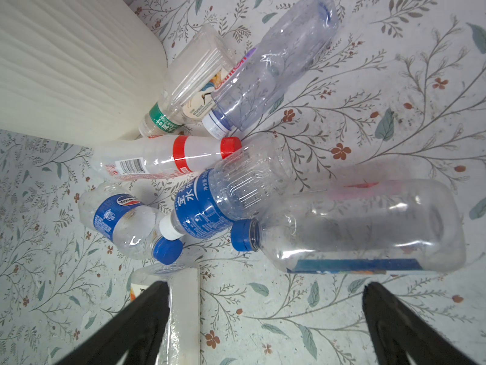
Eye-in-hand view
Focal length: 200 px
Which side of centre, right or left, is the only one the blue cap at 167,251 is absent from?
Answer:
right
If someone looks at this photo as it is, which side, left or right, should they search for the blue-capped bottle at 112,213?
Answer:
left
Going from the bottom of the image toward the top, which do you get to later: the blue cap at 167,251 or the white label at 131,166?
Answer:
the white label
Measuring in pixels up from the bottom edge of the photo, is the white label at 131,166 at a greater height than the blue cap at 167,251?
Answer:
yes
